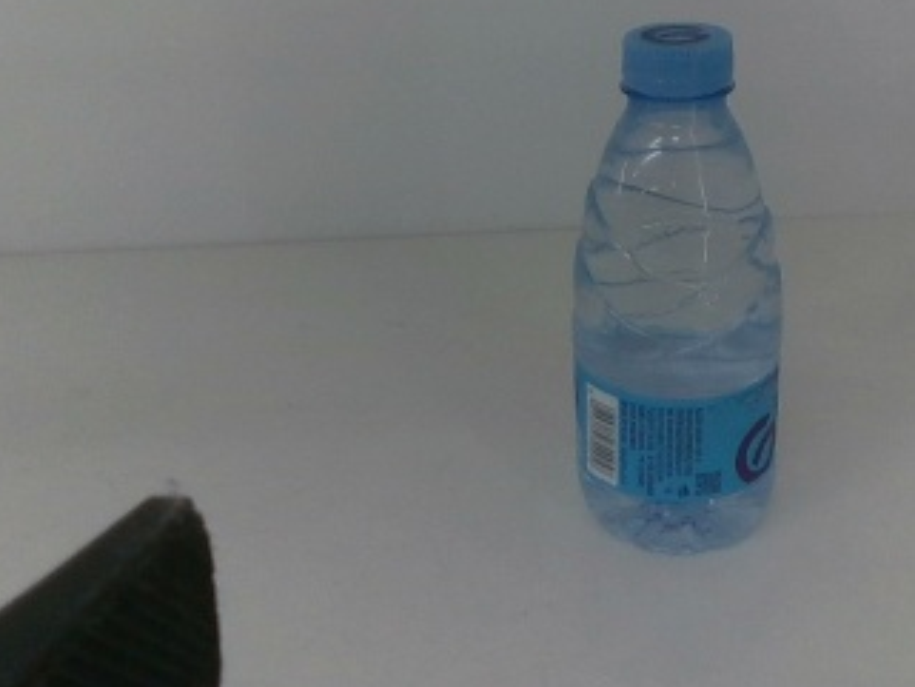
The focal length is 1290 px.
How wide does the bottle at pixel (674, 317) measure? -> 64 mm
i need the depth for the bottle at pixel (674, 317) -> 389 mm
Before I go further, how long is the bottle at pixel (674, 317)? -> 169 mm
